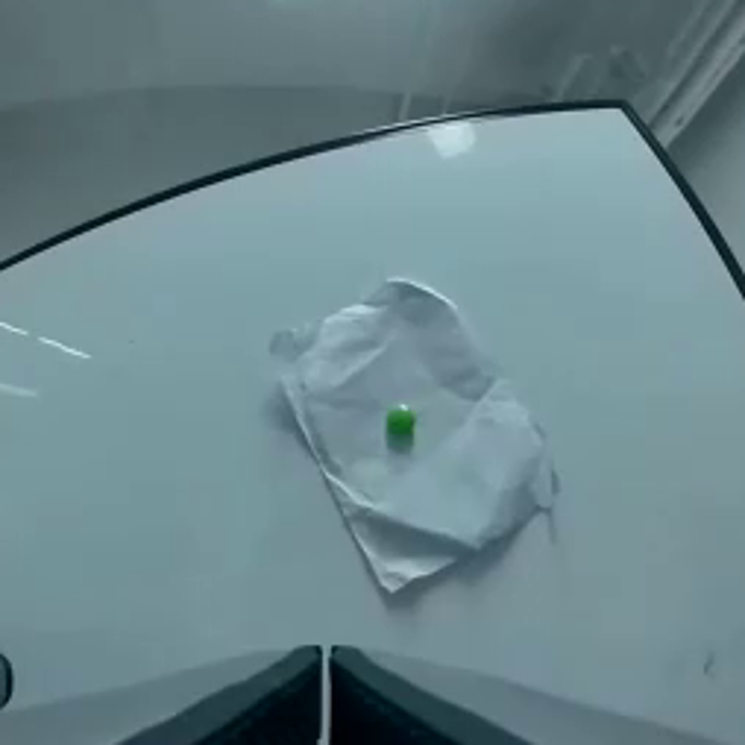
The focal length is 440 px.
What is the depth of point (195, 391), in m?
0.51
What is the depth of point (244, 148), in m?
2.06
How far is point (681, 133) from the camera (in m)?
1.45
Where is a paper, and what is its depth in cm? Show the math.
Location: (444, 494)
Endpoints: (323, 469), (505, 381)
Size in the image = √((505 − 323)² + (469 − 381)²) = 202 px
Real size ≈ 20.6 cm
Depth = focal length × real size / size in the image = 440 × 20.6 / 202 = 44.9 cm
